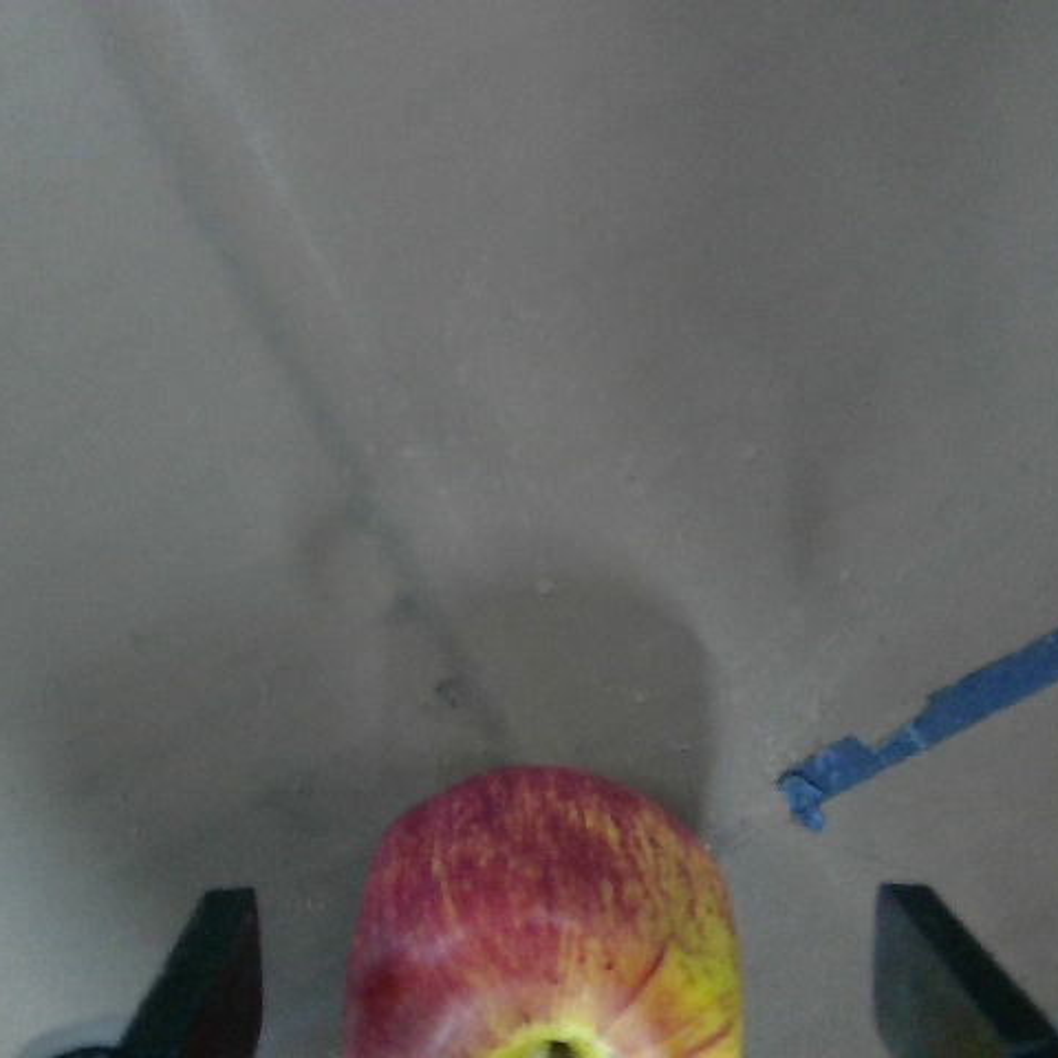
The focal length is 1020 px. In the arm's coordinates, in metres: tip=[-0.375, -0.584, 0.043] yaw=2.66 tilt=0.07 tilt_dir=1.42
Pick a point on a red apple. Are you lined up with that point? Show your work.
Red apple: pixel (547, 915)
Spot straight below the gripper: (571, 899)
Offset right in the image ≈ -0.004 m
Offset up in the image ≈ 0.004 m
Image right, in the arm's axes = (cos(yaw), sin(yaw)) = (cos(2.66), sin(2.66)) = (-0.886, 0.463)
Image up, in the arm's axes = (-sin(yaw), cos(yaw)) = (-0.463, -0.886)
Move = offset right × image right + offset up × image up = -0.004 × (-0.886, 0.463) + 0.004 × (-0.463, -0.886) = (0.002, -0.005) m
Goal = tip + move = (-0.375, -0.584) + (0.002, -0.005) = (-0.373, -0.589) m
Length of the move = √(0.002² + (-0.005)²) = 0.005 m
Lined up (within 0.02 m)? 0.005 < 0.02, so yes
